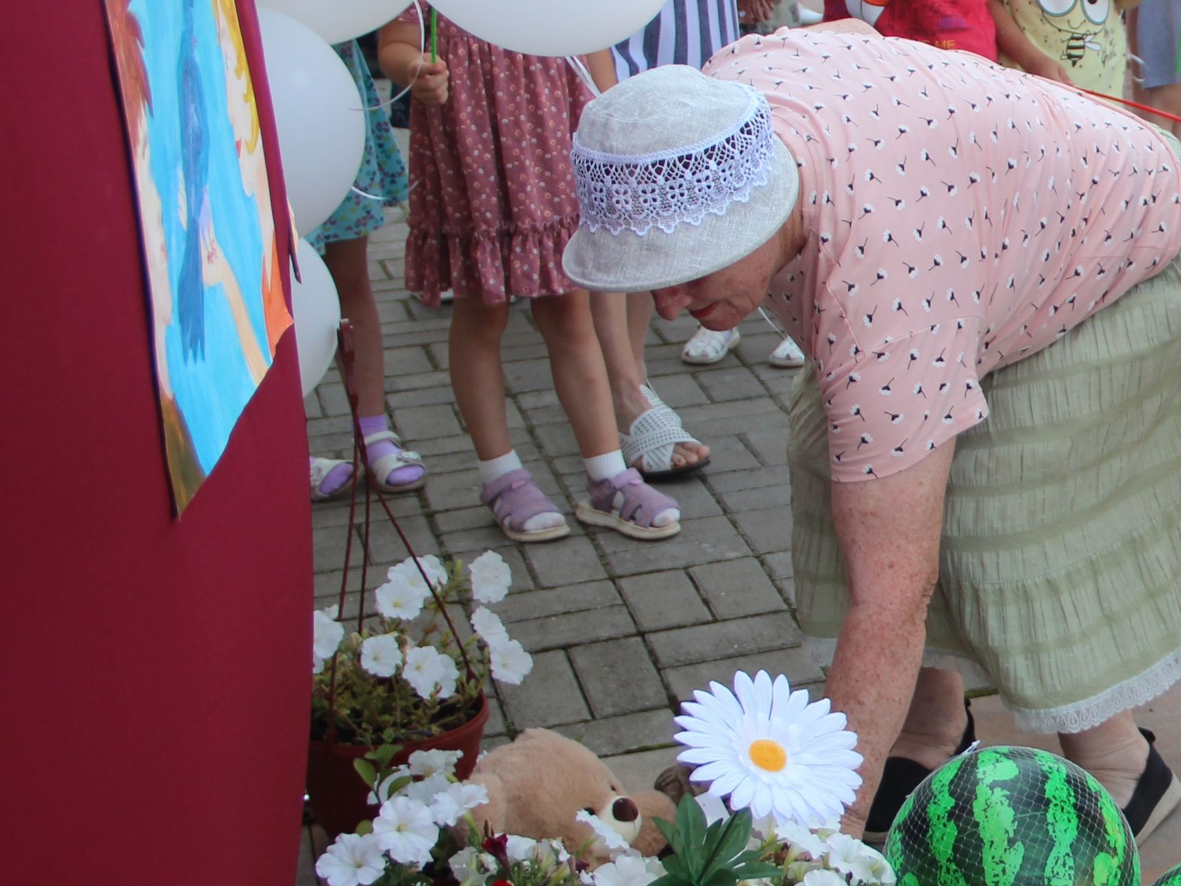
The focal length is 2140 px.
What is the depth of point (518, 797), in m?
2.312
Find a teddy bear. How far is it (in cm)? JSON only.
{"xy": [560, 793], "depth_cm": 231.2}
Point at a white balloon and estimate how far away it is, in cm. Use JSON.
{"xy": [313, 118], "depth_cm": 235.3}
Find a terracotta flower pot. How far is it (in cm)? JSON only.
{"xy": [353, 791], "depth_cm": 248.7}
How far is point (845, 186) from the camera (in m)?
2.144
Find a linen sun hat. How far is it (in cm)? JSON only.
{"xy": [675, 181], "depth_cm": 201.0}
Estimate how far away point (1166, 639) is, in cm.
262.0
